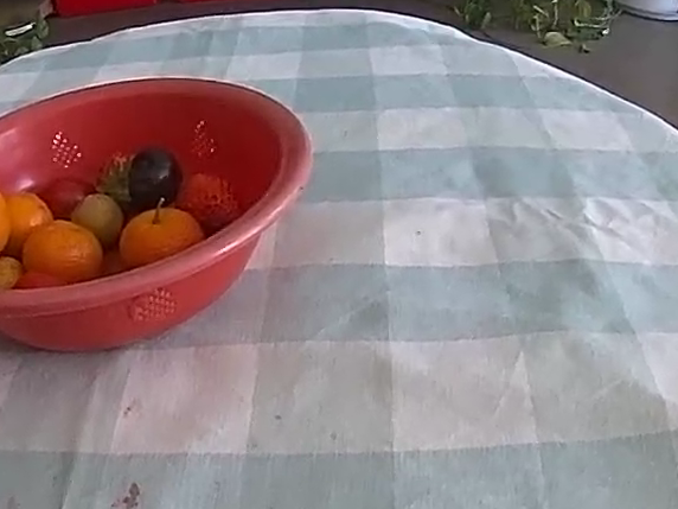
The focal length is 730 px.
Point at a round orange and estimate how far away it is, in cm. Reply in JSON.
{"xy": [153, 235], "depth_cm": 31.8}
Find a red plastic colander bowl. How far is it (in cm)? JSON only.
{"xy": [232, 133], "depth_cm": 36.4}
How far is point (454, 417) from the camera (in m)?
0.266
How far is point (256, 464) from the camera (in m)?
0.259
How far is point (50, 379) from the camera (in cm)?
29.8
